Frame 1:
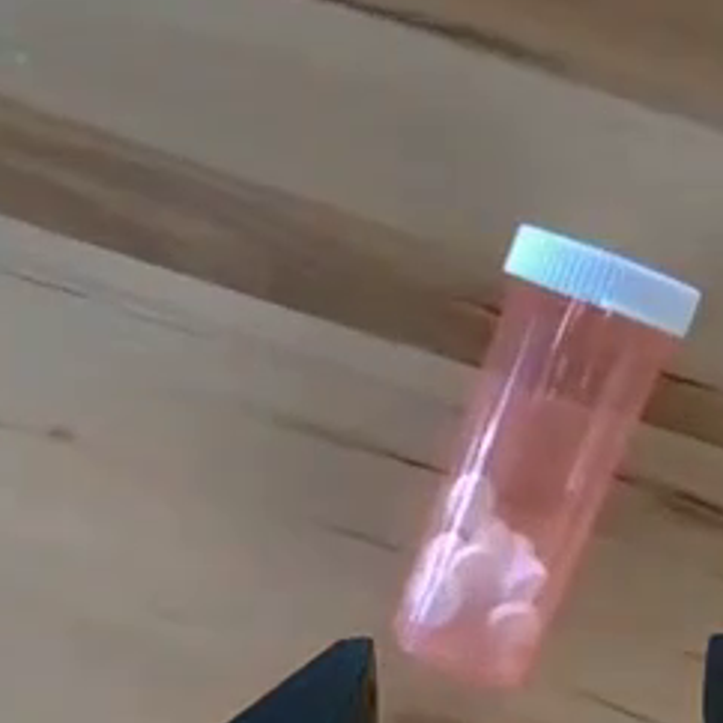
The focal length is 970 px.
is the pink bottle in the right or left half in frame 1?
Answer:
right
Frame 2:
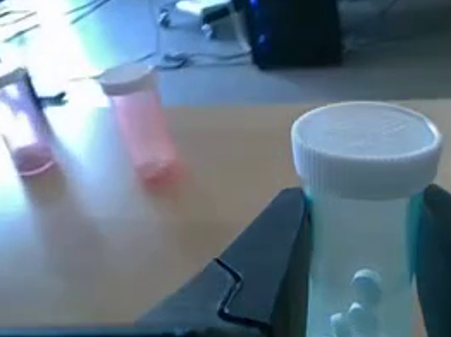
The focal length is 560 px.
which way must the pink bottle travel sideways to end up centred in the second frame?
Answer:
right
